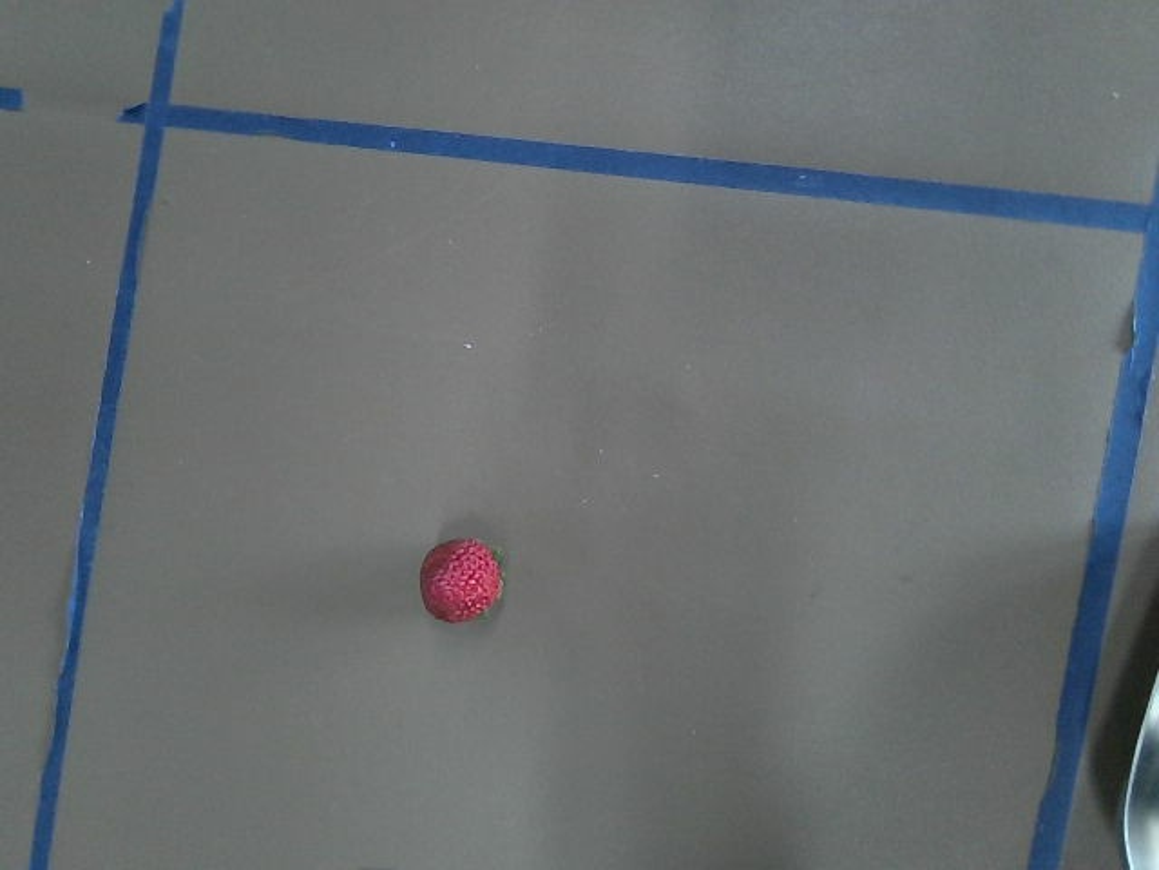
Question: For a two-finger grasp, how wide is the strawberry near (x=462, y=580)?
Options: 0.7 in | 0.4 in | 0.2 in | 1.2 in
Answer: 1.2 in

